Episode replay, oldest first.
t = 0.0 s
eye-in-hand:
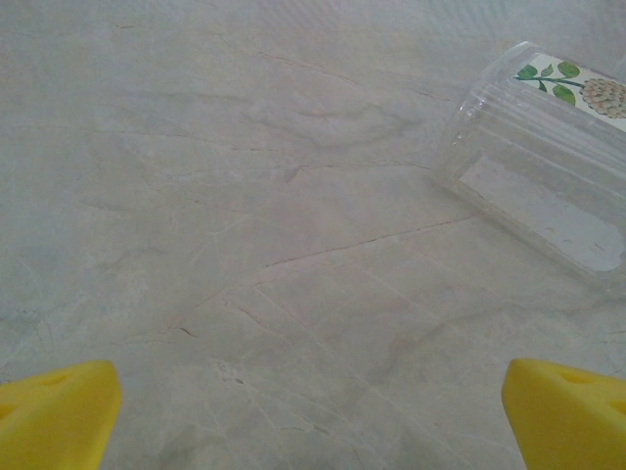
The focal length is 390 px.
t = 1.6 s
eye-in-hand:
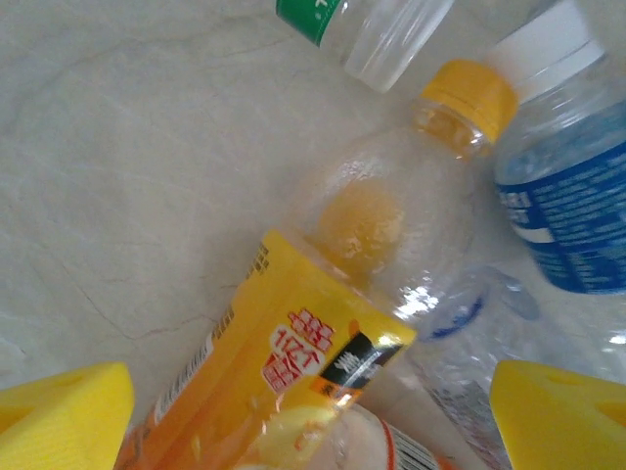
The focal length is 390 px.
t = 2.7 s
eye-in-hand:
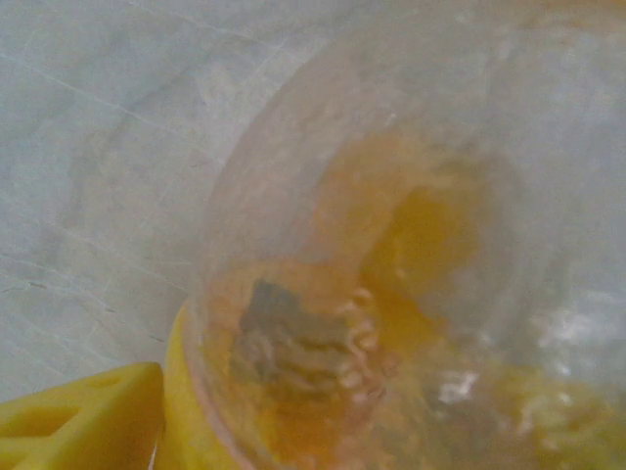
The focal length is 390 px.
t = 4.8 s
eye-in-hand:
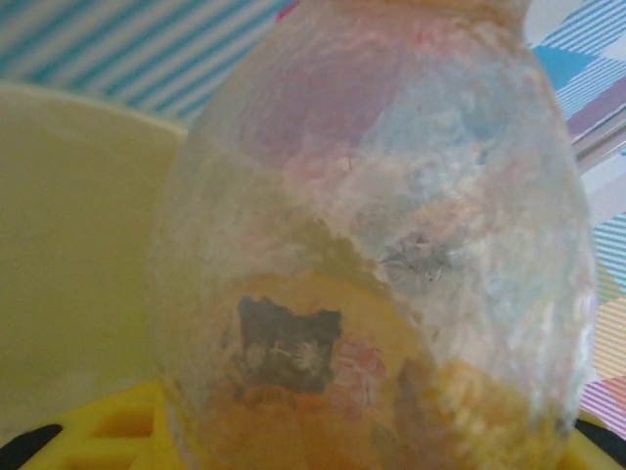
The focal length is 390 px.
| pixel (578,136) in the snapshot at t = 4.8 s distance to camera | 0.43 m |
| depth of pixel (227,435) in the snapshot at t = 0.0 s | 0.12 m |
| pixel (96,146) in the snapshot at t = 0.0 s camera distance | 0.20 m |
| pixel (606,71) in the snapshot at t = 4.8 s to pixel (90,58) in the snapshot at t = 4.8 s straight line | 0.36 m |
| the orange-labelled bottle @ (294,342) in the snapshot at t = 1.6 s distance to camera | 0.11 m |
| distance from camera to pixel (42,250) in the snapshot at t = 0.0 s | 0.16 m |
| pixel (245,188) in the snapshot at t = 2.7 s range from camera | 0.09 m |
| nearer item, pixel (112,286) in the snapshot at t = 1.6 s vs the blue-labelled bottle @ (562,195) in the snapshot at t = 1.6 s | the blue-labelled bottle @ (562,195) in the snapshot at t = 1.6 s |
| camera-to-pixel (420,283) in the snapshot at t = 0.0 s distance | 0.16 m |
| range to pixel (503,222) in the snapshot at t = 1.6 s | 0.17 m |
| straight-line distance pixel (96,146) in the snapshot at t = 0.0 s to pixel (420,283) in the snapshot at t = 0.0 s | 0.17 m |
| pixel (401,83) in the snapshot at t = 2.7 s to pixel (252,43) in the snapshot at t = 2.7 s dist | 0.03 m |
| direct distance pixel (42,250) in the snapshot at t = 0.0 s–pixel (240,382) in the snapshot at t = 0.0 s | 0.10 m |
